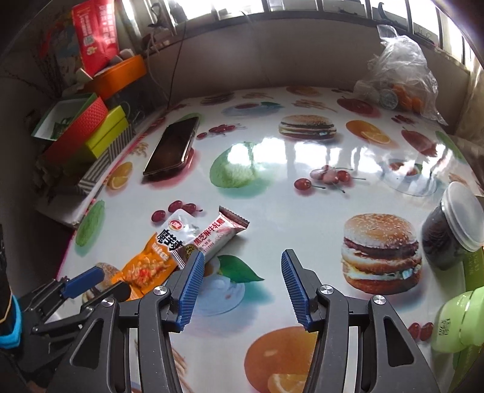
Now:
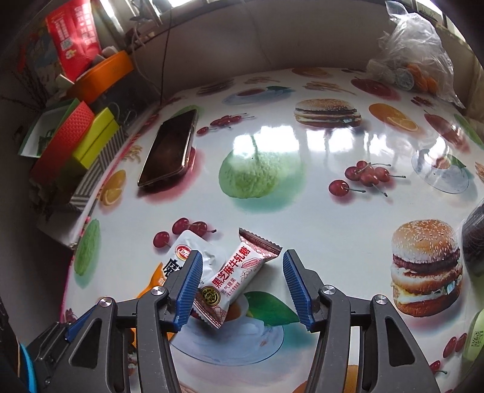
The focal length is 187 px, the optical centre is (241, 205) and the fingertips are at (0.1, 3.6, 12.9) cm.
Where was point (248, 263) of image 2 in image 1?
[222, 229]
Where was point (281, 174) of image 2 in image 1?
[258, 172]
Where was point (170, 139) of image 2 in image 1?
[173, 140]
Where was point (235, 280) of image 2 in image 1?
[210, 241]
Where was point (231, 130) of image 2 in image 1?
[225, 137]
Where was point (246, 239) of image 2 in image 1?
[224, 215]
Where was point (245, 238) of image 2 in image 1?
[222, 213]
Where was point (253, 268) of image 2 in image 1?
[225, 233]
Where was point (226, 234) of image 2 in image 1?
[210, 212]
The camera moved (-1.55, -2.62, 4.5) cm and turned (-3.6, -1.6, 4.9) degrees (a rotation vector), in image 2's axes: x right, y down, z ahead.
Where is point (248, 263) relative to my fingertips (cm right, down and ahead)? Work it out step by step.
In image 1: (222, 229)
Lens distortion: small
Without the rotation = (222, 229) rotated by (3.6, 1.6, -4.9) degrees = (229, 218)
Parallax in y = 218 - 263 = -45 px
Pixels from centre = 218 - 205 = 13 px
Depth = (focal length * move down - pixels from centre * move ahead) / parallax = (187 * (-2.62) - 13 * 4.5) / (-45) = (-489.94 - 58.5) / (-45) = -548.44 / (-45) = 12.2 cm
Right of the camera = (x - centre x) * depth / focal length = (248 - 241) * 12.2 / 187 = 0.5 cm
Down from the camera = (y - centre y) * depth / focal length = (263 - 205) * 12.2 / 187 = 3.8 cm
From the fingertips = (right, down, depth) - fingertips = (0.5, 3.8, 12.2) - (0.1, 3.6, 12.9) = (0.4, 0.2, -0.7) cm
Between the fingers? yes
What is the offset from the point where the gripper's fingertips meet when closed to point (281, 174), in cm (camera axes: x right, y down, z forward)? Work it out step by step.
In image 1: (258, 172)
Lens distortion: small
Without the rotation = (258, 172) rotated by (3.6, 1.6, -4.9) degrees = (260, 158)
Parallax in x = 260 - 281 = -21 px
Pixels from centre = 260 - 241 = 19 px
Depth = (focal length * move right - pixels from centre * move ahead) / parallax = (187 * (-1.55) - 19 * 4.5) / (-21) = (-289.85 - 85.5) / (-21) = -375.35 / (-21) = 17.9 cm
Right of the camera ≈ 4.0 cm
Down from the camera ≈ -3.1 cm
From the fingertips = (right, down, depth) - fingertips = (4.0, -3.1, 17.9) - (0.1, 3.6, 12.9) = (3.9, -6.7, 5.0) cm
Between the fingers? no
